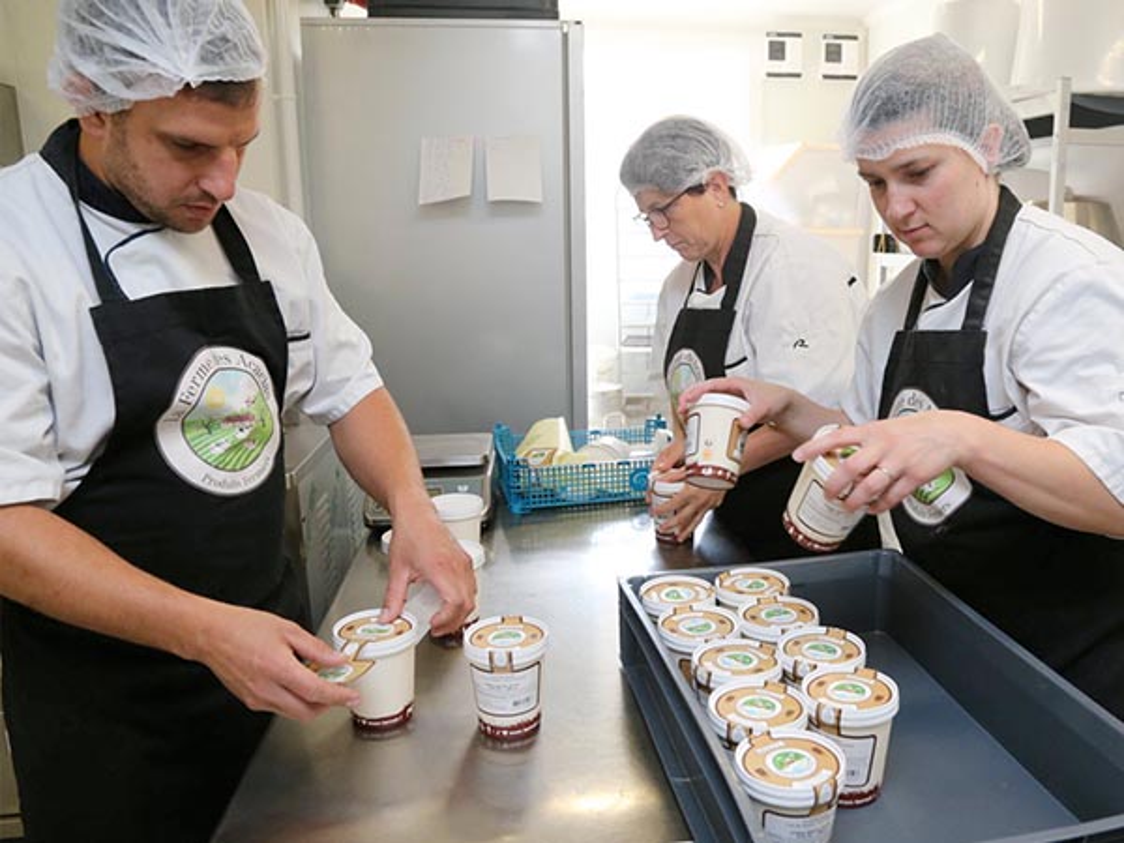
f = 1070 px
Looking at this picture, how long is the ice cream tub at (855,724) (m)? about 0.132 metres
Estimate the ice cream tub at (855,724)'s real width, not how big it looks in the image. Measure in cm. about 8.2 centimetres
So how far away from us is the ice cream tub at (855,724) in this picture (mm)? about 1025 millimetres
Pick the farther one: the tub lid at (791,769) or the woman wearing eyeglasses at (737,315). the woman wearing eyeglasses
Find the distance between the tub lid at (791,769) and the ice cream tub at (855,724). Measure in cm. about 9.4 centimetres
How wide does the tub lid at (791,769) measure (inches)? about 3.9 inches
